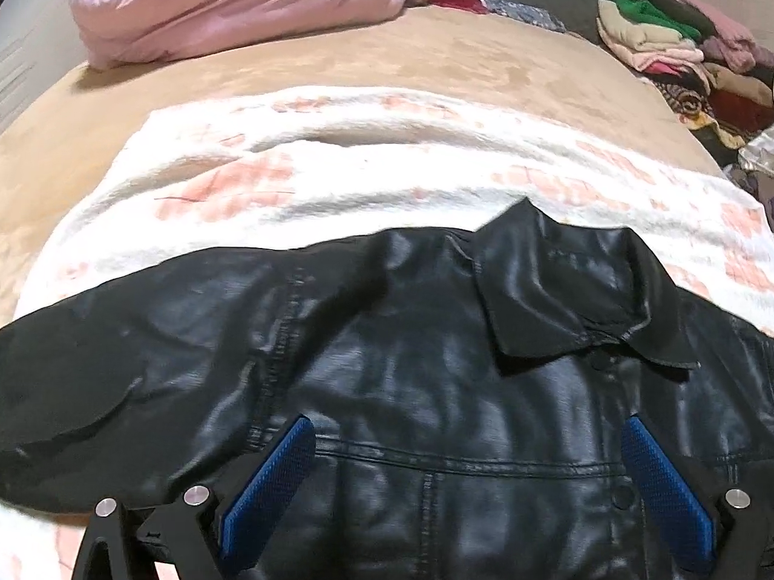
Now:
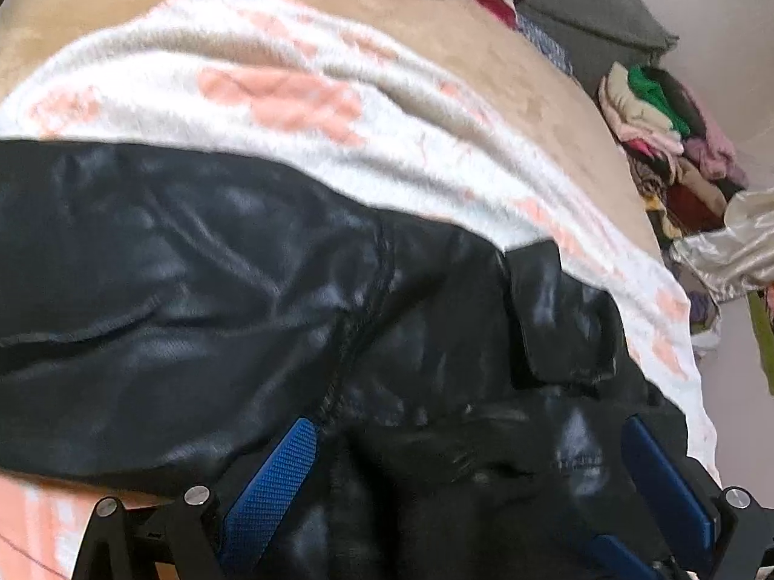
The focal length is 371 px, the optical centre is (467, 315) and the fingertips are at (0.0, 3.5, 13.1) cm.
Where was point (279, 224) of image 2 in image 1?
[208, 297]
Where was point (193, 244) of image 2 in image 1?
[152, 337]
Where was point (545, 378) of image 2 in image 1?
[536, 354]
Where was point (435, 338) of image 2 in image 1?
[378, 349]
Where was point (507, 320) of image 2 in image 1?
[479, 303]
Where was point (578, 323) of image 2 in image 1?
[596, 275]
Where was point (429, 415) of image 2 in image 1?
[376, 429]
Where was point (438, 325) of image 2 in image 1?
[380, 335]
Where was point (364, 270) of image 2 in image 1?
[276, 311]
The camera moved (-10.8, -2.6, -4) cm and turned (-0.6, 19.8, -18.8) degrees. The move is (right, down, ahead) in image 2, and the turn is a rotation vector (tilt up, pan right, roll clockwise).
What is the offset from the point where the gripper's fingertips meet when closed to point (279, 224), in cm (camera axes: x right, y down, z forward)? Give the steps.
In image 1: (208, 297)
Lens distortion: too large to triangulate
Depth by eye ≈ 16.6 cm
Right of the camera ≈ -9.5 cm
Down from the camera ≈ -4.6 cm
From the fingertips = (right, down, depth) - fingertips = (-9.5, -4.6, 16.6) - (0.0, 3.5, 13.1) = (-9.5, -8.1, 3.5) cm
Between the fingers? no
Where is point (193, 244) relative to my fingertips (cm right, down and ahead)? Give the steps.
In image 1: (152, 337)
Lens distortion: too large to triangulate
Depth by eye ≈ 13.1 cm
Right of the camera ≈ -12.3 cm
Down from the camera ≈ -3.2 cm
From the fingertips = (right, down, depth) - fingertips = (-12.3, -3.2, 13.1) - (0.0, 3.5, 13.1) = (-12.3, -6.7, 0.0) cm
Between the fingers? no
